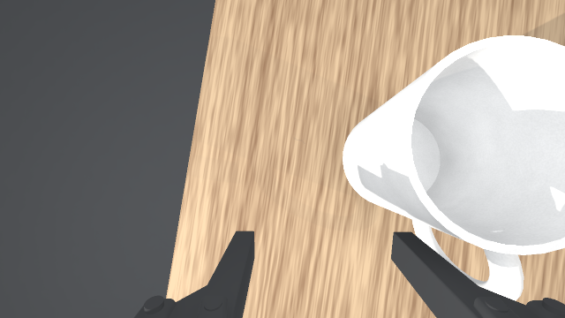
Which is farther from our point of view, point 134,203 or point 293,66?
point 134,203

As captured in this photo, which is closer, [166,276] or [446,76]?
[446,76]

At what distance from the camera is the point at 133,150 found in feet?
3.43

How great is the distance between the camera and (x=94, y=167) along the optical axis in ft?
3.45

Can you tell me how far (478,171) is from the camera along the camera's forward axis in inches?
5.37

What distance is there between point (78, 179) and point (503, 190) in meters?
1.39

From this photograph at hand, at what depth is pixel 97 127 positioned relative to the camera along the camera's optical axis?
3.478ft

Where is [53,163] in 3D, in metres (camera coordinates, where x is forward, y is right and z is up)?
(1.063, -1.033, -0.022)

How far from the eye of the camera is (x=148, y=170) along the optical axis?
103.7 centimetres

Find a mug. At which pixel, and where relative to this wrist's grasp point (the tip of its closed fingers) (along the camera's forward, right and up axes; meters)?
(474, 153), offset (0.035, 0.096, 0.042)

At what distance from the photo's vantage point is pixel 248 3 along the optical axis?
0.633 ft

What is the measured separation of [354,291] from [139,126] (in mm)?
1141

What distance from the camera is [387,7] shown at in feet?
0.61

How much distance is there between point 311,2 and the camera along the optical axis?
0.19 m

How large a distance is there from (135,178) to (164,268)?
407 millimetres

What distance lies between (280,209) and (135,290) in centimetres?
116.6

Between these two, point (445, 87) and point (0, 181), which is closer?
point (445, 87)

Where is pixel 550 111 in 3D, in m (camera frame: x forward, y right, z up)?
(0.096, 0.109, 0.019)
